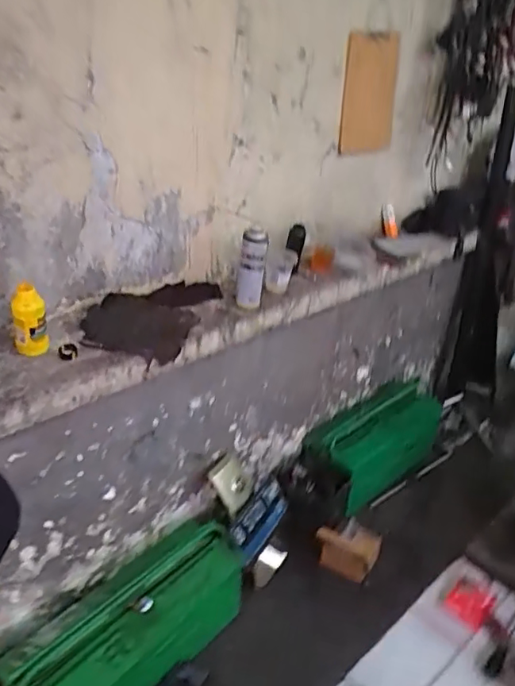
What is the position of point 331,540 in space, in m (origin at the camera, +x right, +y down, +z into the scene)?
(0.206, 0.550, 1.558)

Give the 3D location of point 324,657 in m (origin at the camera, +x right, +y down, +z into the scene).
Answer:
(0.170, 0.803, 1.432)

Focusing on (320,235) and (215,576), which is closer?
(215,576)

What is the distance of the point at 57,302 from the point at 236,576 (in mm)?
804

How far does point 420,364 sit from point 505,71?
1.12 metres

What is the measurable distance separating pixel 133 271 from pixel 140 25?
0.54 metres

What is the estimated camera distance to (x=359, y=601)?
5.117 ft

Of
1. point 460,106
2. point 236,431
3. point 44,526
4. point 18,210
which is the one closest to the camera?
point 18,210

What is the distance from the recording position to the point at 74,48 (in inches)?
44.16

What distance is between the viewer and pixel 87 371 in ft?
3.82

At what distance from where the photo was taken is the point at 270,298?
5.134 feet

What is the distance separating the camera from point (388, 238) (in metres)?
1.95

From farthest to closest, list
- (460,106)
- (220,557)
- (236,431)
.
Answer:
(460,106)
(236,431)
(220,557)

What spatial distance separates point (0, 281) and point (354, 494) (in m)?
1.37

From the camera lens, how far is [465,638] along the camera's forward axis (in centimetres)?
150.9

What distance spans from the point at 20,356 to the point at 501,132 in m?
1.97

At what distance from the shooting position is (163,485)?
1487 mm

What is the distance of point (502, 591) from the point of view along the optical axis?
5.361 ft

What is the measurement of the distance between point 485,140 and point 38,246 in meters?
1.83

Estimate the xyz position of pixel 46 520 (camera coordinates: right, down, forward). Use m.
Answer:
(-0.477, 0.401, 1.268)

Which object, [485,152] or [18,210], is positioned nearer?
[18,210]

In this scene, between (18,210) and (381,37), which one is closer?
(18,210)

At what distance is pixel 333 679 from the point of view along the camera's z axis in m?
1.39
